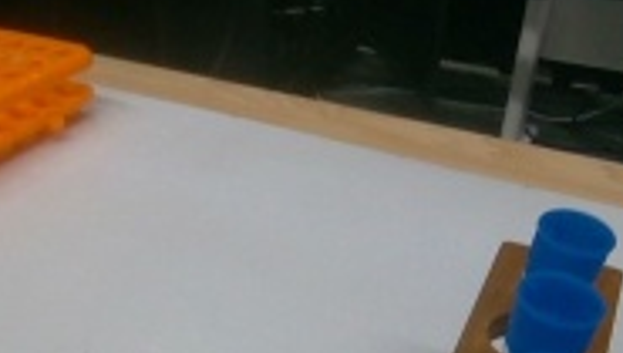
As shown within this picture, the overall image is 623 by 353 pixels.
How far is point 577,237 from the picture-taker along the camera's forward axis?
17.1 centimetres

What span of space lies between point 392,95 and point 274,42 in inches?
17.85

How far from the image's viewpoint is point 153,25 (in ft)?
5.757

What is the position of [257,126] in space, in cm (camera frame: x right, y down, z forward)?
(-3.9, -3.4, 50.9)

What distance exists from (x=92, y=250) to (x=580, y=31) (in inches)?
60.27

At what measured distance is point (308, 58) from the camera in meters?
2.066

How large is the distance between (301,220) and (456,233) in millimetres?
81

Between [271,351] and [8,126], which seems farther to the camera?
[8,126]

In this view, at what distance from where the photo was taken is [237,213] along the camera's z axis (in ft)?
1.340

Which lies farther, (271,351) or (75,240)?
(75,240)

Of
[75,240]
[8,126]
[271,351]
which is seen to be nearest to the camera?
[271,351]

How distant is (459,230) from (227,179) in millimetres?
137

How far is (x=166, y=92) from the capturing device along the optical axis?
0.603 meters

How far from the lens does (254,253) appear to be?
37.4 centimetres

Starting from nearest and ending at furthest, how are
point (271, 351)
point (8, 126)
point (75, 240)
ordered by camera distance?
point (271, 351) → point (75, 240) → point (8, 126)

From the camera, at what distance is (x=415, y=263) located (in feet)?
1.225

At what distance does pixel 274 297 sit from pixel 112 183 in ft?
0.479

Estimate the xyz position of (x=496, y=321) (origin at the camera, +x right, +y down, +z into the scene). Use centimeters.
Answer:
(4.9, 3.9, 20.3)

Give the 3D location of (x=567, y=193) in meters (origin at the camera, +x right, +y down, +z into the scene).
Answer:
(0.155, 0.012, 0.481)

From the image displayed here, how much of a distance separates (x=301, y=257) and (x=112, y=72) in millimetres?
340

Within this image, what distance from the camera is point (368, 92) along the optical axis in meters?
2.168

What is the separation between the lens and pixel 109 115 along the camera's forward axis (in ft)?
1.693

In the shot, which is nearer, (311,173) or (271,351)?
(271,351)
